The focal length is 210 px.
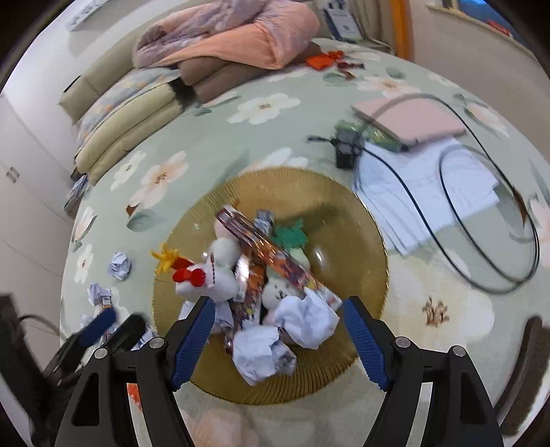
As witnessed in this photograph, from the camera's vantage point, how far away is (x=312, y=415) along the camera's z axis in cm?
17.9

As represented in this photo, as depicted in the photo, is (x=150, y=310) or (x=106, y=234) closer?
(x=150, y=310)

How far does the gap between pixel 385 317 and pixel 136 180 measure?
0.706 metres

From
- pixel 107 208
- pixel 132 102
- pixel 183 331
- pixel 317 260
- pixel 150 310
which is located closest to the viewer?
pixel 183 331

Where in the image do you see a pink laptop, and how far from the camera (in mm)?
(408, 120), 314 mm

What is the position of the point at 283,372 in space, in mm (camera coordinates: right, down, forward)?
(7, 121, 173)

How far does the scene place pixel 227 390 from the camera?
162mm

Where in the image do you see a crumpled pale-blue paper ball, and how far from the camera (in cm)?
(305, 319), 17.0 cm

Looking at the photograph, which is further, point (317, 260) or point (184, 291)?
point (317, 260)

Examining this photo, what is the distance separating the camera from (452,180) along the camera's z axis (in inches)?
9.96

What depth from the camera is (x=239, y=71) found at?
0.614m

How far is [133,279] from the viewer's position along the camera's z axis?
34.2cm

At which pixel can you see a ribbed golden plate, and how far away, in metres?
(343,192), 0.217 metres

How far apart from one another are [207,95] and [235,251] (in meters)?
0.746

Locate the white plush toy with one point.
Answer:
(209, 279)

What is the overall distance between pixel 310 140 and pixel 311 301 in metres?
0.319

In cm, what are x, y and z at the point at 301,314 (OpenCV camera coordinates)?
(2.1, 6.0, 17.1)

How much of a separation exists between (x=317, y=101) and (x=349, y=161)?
27.9 centimetres

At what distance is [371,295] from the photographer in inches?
6.96

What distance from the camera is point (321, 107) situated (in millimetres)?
431

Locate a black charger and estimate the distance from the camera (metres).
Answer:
[347,147], 0.291 metres

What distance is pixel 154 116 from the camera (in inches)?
26.06

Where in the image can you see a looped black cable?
[463, 228]
